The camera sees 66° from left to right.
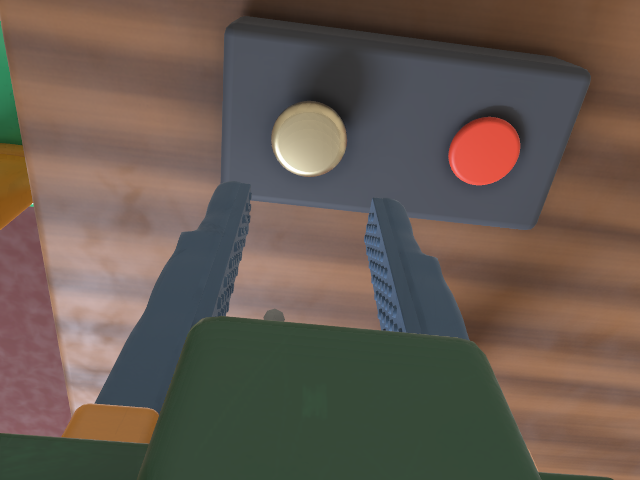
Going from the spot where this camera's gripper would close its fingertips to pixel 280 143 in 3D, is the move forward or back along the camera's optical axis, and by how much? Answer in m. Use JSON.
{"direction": "forward", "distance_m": 0.059}

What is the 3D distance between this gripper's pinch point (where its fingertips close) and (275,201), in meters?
0.102

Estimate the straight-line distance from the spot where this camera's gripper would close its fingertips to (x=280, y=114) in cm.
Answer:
7.7

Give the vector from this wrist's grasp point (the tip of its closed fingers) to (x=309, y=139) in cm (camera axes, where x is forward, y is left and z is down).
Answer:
(5.9, 0.1, -3.7)

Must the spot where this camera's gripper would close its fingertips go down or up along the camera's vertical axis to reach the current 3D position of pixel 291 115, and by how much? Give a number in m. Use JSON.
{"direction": "up", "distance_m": 0.047}

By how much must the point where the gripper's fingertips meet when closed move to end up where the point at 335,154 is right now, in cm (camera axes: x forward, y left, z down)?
(6.2, -1.1, -3.1)

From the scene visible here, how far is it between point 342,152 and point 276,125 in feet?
0.109

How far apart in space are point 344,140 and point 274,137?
3.3cm

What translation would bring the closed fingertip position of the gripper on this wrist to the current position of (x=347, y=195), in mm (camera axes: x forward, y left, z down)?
(96, -19, -15)

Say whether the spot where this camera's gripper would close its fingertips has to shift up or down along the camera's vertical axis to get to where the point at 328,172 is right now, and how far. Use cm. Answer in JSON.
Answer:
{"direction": "up", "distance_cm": 2.6}

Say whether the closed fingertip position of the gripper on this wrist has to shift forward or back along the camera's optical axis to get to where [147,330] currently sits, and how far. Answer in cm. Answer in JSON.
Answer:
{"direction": "back", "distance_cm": 7.5}

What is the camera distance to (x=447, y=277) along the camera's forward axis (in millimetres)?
345

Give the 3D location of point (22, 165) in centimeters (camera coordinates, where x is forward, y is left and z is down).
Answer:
(84.4, 51.4, -12.9)

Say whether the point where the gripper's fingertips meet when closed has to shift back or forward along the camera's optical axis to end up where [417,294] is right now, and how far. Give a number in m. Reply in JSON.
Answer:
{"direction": "back", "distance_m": 0.054}

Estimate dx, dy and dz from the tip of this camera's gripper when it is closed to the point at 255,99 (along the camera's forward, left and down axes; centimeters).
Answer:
(7.1, 2.8, -5.9)

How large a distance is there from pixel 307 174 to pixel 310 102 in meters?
0.034

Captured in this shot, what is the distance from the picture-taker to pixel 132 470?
0.188 feet

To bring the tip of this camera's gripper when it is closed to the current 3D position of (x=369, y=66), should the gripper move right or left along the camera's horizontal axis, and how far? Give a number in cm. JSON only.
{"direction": "right", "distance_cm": 2.7}

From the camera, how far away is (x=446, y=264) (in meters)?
0.340

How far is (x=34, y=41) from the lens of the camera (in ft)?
0.878
